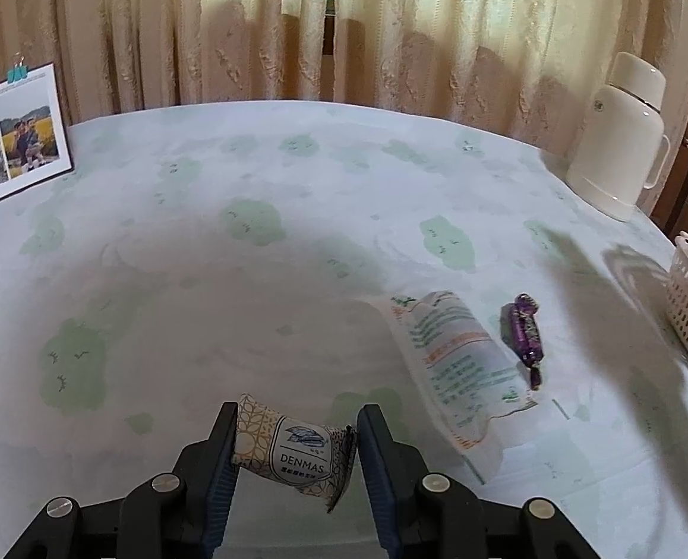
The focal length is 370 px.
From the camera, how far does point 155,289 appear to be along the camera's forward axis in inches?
8.01

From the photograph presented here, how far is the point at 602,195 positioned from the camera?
0.43 m

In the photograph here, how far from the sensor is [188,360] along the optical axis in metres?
0.17

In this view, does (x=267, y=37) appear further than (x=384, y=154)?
Yes

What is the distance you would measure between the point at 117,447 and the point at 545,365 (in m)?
0.24

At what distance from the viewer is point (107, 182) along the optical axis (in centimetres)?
30.7

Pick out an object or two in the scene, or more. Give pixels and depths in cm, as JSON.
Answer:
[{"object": "cream pleated curtains", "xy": [365, 8], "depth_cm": 69.8}, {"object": "pale green-patterned tablecloth", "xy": [185, 285], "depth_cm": 21.0}]

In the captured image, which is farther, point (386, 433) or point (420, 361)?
point (420, 361)

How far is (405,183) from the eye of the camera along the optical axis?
1.162 ft

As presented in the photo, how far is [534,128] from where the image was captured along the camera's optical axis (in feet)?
3.12

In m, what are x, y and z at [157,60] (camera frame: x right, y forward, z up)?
(-0.414, 0.667, 0.533)

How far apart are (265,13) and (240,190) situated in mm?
639

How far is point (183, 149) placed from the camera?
371 mm

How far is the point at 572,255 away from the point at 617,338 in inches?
4.20

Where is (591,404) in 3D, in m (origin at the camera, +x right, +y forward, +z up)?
(0.158, 0.181, -0.071)

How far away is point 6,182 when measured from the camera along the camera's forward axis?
0.28 metres

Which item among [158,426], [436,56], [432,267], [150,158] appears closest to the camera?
[158,426]

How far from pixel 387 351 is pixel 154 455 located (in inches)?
5.02
